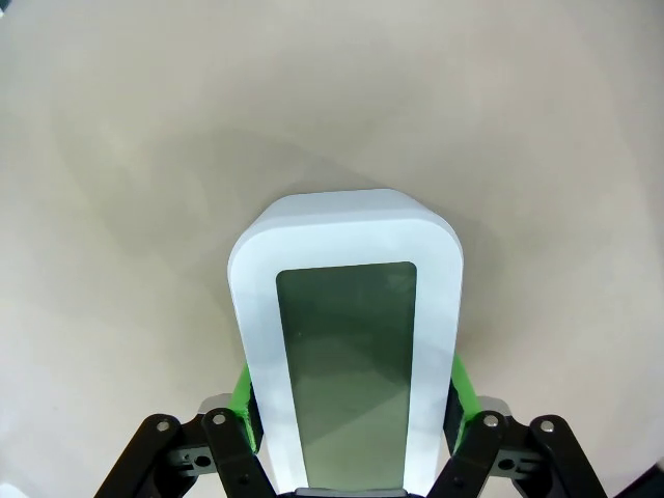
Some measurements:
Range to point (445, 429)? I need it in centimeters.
12.0 centimeters
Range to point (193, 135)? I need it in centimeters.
13.6 centimeters
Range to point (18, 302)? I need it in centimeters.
15.7 centimeters
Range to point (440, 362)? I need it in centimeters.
10.9 centimeters
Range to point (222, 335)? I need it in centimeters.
16.5 centimeters
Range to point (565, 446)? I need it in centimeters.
7.9 centimeters
